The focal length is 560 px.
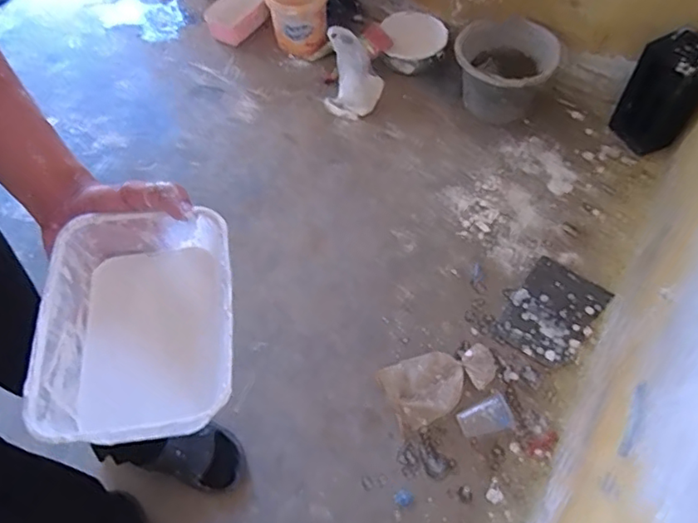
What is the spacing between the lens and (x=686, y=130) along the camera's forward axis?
52.76 inches

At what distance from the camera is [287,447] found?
42.44 inches

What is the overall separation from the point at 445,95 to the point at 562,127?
0.323m

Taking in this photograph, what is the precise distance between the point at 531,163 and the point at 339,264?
0.562 m

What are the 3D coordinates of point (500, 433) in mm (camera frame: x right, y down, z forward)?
(287, 326, 1064)

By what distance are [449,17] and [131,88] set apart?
35.79 inches

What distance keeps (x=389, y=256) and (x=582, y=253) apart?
0.440 meters

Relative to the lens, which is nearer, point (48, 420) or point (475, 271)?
point (48, 420)

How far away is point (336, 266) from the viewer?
1.287 metres

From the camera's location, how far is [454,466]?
104.1 cm

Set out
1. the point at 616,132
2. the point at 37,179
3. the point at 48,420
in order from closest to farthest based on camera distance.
the point at 48,420 < the point at 37,179 < the point at 616,132

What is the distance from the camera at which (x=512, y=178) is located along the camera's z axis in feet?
4.601

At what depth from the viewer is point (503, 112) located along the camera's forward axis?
1513 mm

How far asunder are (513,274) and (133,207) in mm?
988

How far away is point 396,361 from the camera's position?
1.145 meters

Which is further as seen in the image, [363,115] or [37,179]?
[363,115]

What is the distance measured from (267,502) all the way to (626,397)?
639mm

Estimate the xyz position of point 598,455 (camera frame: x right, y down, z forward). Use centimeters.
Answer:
(35.2, 27.4, 79.4)

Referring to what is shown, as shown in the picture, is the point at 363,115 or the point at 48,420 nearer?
the point at 48,420

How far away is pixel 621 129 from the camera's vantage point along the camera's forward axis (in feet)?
4.626

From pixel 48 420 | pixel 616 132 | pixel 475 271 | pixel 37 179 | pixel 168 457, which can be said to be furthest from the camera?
pixel 616 132

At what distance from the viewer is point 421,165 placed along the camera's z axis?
1429 mm

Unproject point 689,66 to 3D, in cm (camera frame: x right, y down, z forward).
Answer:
(73.1, -41.8, 121.0)
